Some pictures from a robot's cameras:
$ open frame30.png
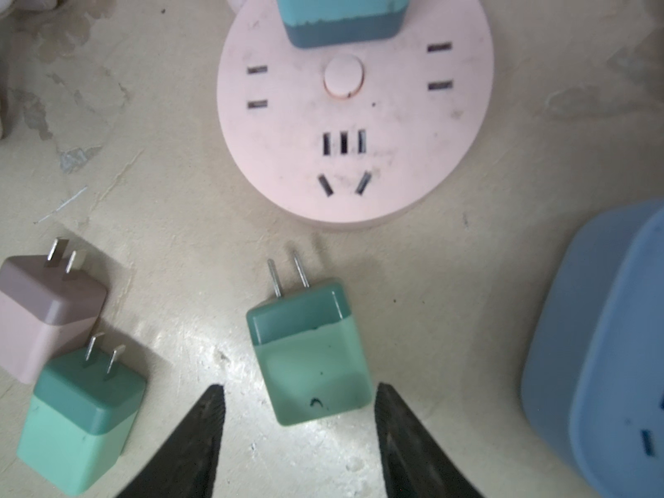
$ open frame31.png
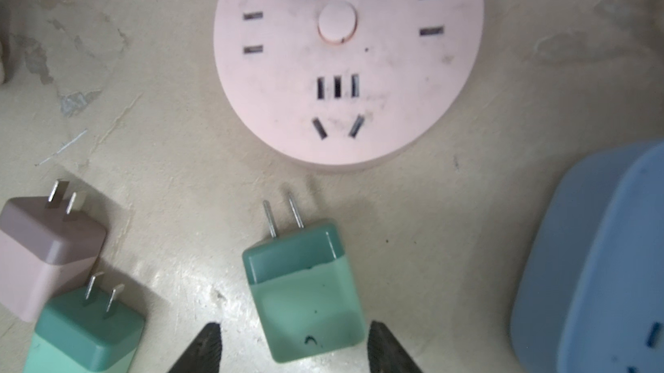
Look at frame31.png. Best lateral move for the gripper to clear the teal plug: right.
